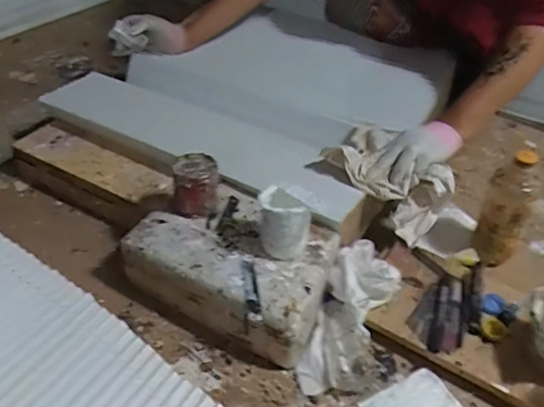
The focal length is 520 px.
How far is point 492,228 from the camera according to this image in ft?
2.67

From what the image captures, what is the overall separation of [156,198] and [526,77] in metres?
0.66

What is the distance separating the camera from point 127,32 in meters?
1.07

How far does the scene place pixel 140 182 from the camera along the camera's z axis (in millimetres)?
844

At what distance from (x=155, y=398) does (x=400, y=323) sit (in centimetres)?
35.8

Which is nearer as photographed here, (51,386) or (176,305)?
(51,386)

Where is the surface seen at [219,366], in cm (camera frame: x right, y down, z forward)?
(-6.9, 21.2, 68.2)

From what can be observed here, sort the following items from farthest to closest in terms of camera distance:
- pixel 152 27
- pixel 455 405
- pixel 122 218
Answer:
pixel 152 27 → pixel 122 218 → pixel 455 405

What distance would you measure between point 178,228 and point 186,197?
0.05m

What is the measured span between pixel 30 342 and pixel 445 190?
1.997 ft

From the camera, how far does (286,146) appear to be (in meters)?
1.28

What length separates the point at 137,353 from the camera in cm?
57.0

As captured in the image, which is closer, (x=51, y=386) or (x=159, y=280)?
(x=51, y=386)

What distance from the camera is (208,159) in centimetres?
75.3

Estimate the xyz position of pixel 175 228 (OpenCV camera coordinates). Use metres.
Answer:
(-0.134, 0.036, 0.731)

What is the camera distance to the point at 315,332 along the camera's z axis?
70.8cm

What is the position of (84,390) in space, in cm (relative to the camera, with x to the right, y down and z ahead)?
(-18.9, 18.9, 53.0)

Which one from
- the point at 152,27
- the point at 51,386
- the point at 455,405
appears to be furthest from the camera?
the point at 152,27

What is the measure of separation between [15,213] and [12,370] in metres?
0.41

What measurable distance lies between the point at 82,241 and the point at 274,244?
1.093 feet

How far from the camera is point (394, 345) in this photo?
0.71m

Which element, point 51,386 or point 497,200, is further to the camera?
point 497,200

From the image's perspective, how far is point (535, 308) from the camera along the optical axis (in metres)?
0.67
